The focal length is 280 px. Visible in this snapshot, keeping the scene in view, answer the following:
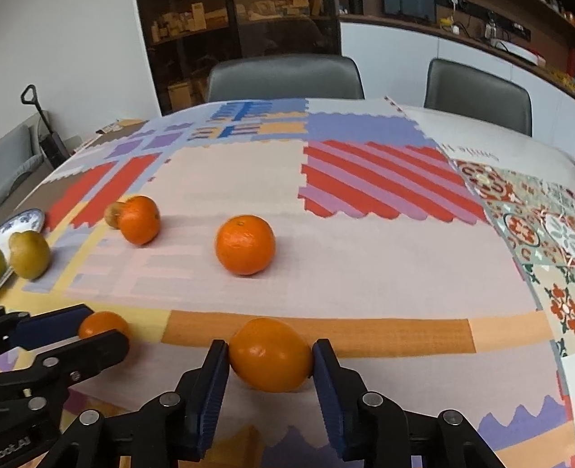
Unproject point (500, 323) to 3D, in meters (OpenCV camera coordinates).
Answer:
(0.145, 0.053, 0.140)

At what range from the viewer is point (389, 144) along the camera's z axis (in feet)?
1.142

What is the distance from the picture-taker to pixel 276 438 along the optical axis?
10.4cm

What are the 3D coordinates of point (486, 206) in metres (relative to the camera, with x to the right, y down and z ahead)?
(0.207, -0.036, 0.237)

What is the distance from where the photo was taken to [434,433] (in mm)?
58

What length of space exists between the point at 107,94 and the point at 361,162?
178.0 centimetres

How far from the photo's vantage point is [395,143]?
0.353 metres

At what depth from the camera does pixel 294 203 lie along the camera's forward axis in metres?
0.246

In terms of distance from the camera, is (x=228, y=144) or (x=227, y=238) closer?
(x=227, y=238)

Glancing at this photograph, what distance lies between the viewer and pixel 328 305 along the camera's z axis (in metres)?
0.162

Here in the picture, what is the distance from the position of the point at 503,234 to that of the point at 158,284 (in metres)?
0.302

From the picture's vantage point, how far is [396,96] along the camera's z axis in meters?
0.954

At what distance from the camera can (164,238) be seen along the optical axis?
0.721 feet

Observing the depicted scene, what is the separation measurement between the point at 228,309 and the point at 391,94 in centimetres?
109.1

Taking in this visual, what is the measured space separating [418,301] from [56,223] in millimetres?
401

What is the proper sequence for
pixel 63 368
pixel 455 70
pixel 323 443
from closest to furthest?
pixel 63 368, pixel 323 443, pixel 455 70

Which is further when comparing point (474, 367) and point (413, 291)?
point (413, 291)

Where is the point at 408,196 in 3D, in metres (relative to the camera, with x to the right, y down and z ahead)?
(0.116, -0.039, 0.250)

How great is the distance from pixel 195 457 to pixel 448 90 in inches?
34.90

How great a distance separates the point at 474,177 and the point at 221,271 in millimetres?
317

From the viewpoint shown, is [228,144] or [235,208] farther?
[228,144]

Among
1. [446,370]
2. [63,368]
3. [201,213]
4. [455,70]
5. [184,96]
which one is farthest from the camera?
[184,96]

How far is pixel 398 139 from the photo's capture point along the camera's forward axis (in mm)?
365
